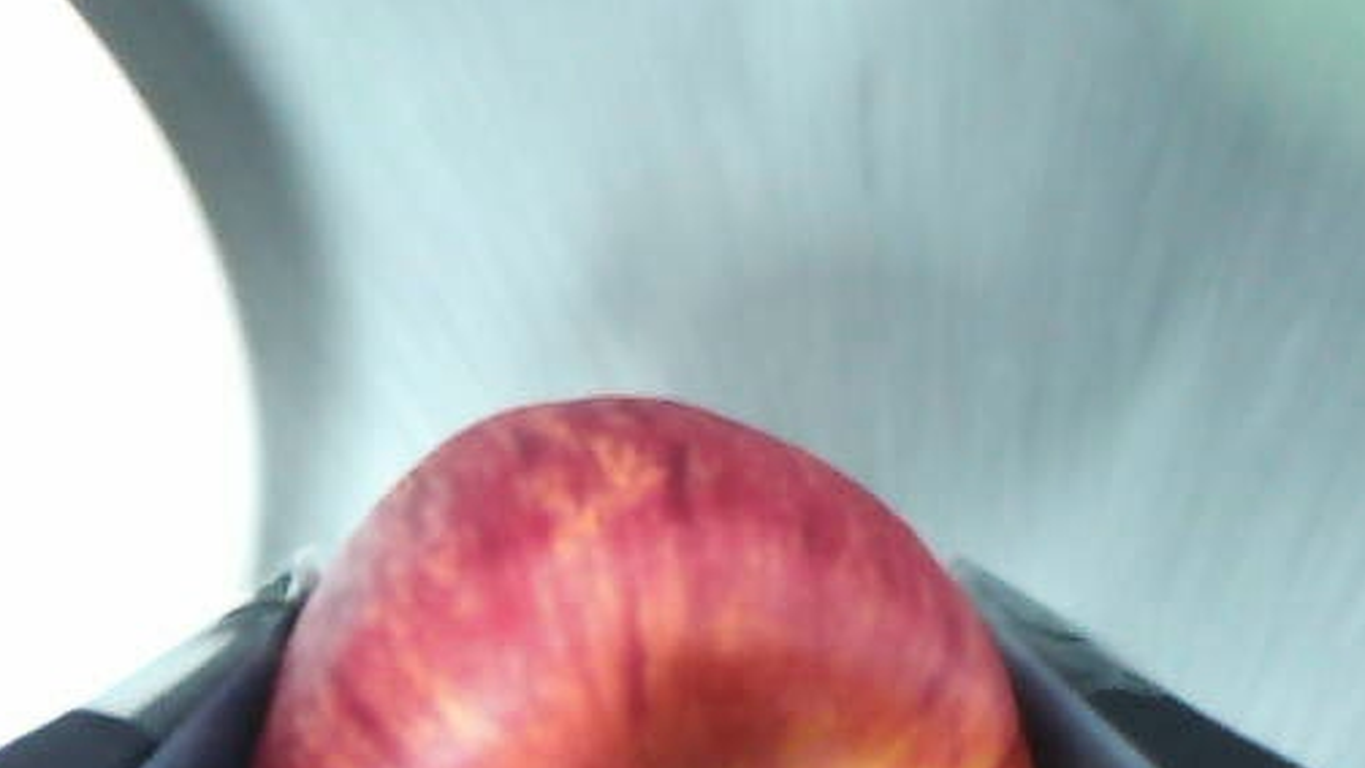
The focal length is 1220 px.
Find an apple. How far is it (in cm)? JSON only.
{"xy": [628, 660], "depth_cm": 8.7}
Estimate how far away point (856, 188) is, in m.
0.208
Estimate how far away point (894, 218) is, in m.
0.208
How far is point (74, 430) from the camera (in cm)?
19.7
